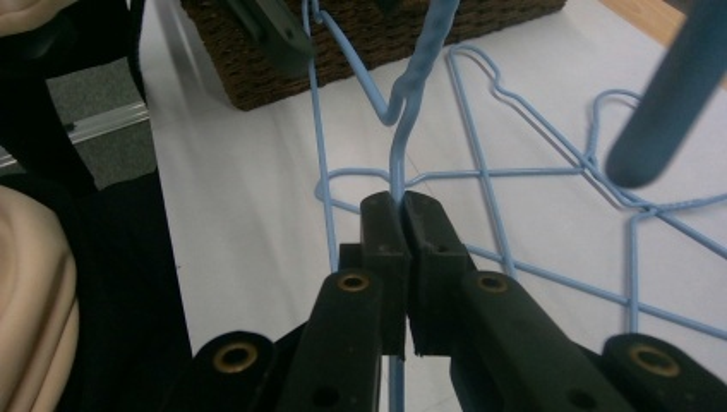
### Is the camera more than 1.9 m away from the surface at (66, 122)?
no

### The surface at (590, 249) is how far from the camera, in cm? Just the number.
26.7

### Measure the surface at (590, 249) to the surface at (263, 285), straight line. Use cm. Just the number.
23.6

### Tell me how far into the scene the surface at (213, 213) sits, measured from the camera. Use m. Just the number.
0.294

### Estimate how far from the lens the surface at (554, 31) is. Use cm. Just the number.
39.1

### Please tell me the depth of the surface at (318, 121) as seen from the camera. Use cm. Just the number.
33.0

